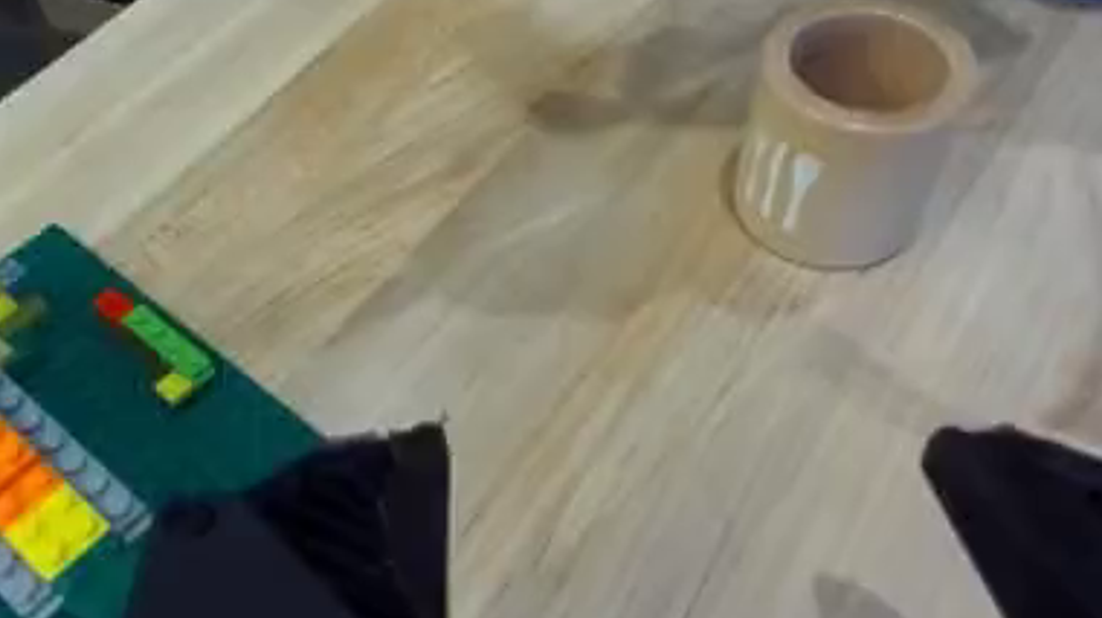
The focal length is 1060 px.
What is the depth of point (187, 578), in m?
0.144
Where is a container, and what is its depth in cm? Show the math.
Location: (856, 129)
Opposite edges: (784, 256), (899, 2)
Size in the image = sqrt((899 - 784)**2 + (256 - 2)**2) = 279 px
Real size ~ 7.9 cm
Distance from the camera = focal length * real size / size in the image = 1060 * 7.9 / 279 = 30.0 cm
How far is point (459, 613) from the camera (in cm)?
27.3
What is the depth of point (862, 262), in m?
0.324
